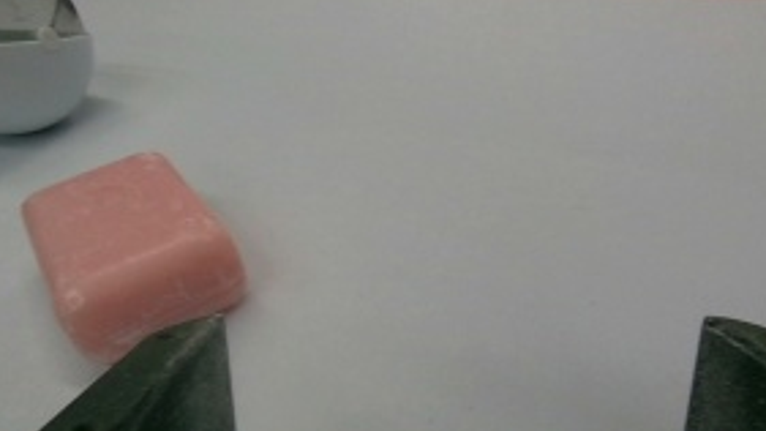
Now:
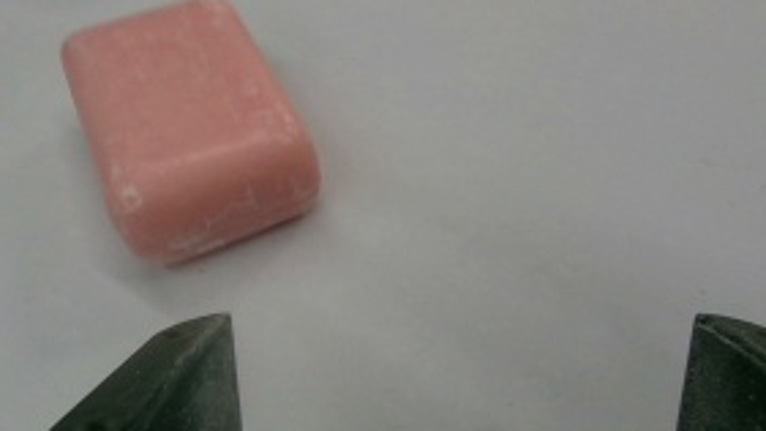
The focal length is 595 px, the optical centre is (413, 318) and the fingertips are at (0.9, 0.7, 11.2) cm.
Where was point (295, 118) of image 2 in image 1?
[215, 222]
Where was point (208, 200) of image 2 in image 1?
[143, 294]
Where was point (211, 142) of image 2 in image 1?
[143, 247]
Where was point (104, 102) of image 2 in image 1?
[55, 234]
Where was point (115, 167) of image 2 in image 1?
[61, 278]
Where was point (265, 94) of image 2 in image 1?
[189, 207]
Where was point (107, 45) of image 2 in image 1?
[59, 196]
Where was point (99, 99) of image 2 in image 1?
[50, 233]
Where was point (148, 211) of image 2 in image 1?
[90, 308]
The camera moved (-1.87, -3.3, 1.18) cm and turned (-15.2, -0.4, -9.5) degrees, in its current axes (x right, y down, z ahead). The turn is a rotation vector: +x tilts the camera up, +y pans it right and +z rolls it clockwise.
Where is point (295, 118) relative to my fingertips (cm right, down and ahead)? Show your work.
In image 1: (215, 222)
Lens distortion: small
Without the rotation = (215, 222) rotated by (15.2, 0.4, 9.5) degrees = (236, 14)
Disparity in y = 14 - 118 = -104 px
Pixels from centre = 14 - 318 = -304 px
Depth = (focal length * move down - pixels from centre * move ahead) / disparity = (595 * (-3.3) - (-304) * 1.18) / (-104) = (-1963.5 - (-358.72)) / (-104) = -1604.78 / (-104) = 15.4 cm
Right of the camera = (x - centre x) * depth / focal length = (295 - 413) * 15.4 / 595 = -3.1 cm
Down from the camera = (y - centre y) * depth / focal length = (118 - 318) * 15.4 / 595 = -5.2 cm
Offset = (right, down, depth) - fingertips = (-3.1, -5.2, 15.4) - (0.9, 0.7, 11.2) = (-4.0, -5.9, 4.2) cm
Would closing now pinch that exact spot? no
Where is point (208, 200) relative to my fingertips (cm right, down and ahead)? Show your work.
In image 1: (143, 294)
Lens distortion: small
Without the rotation = (143, 294) rotated by (15.2, 0.4, 9.5) degrees = (154, 84)
Disparity in y = 84 - 200 = -116 px
Pixels from centre = 84 - 318 = -234 px
Depth = (focal length * move down - pixels from centre * move ahead) / disparity = (595 * (-3.3) - (-234) * 1.18) / (-116) = (-1963.5 - (-276.12)) / (-116) = -1687.38 / (-116) = 14.5 cm
Right of the camera = (x - centre x) * depth / focal length = (208 - 413) * 14.5 / 595 = -5.0 cm
Down from the camera = (y - centre y) * depth / focal length = (200 - 318) * 14.5 / 595 = -2.9 cm
Offset = (right, down, depth) - fingertips = (-5.0, -2.9, 14.5) - (0.9, 0.7, 11.2) = (-5.9, -3.6, 3.3) cm
Would closing now pinch that exact spot? no
